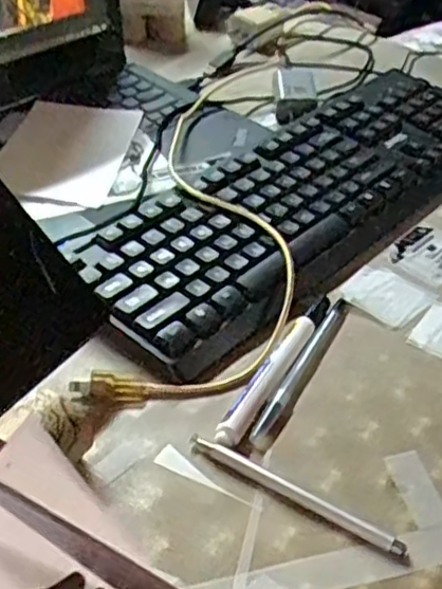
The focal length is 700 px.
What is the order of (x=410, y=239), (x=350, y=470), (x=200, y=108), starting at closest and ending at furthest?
(x=350, y=470), (x=410, y=239), (x=200, y=108)

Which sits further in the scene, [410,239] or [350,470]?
[410,239]

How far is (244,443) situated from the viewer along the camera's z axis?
1.277 feet

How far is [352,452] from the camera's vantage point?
39.0 centimetres

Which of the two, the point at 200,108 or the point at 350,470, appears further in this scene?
the point at 200,108

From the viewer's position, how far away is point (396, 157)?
1.994 ft

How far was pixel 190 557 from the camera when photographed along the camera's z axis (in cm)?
33.8

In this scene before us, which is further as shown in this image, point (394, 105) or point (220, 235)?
point (394, 105)

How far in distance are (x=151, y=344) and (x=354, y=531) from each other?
0.556ft

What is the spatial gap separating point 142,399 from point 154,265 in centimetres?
10.0

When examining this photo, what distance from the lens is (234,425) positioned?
1.272 feet

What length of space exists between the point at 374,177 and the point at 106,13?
33.2 cm

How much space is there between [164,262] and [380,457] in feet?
0.65

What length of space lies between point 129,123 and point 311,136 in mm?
168

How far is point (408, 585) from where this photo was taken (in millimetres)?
323

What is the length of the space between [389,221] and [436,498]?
0.26 m

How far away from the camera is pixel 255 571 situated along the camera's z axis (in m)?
0.33

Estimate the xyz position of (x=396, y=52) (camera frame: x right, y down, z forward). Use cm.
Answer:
(20.6, -28.2, 83.8)

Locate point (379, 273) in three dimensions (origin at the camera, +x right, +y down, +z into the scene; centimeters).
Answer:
(11.9, -1.6, 52.0)

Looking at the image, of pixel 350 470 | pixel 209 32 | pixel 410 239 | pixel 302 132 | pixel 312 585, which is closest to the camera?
pixel 312 585

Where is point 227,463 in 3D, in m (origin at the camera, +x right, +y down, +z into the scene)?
(0.004, 0.094, 0.380)

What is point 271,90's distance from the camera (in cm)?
72.0

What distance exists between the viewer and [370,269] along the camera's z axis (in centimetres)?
52.2
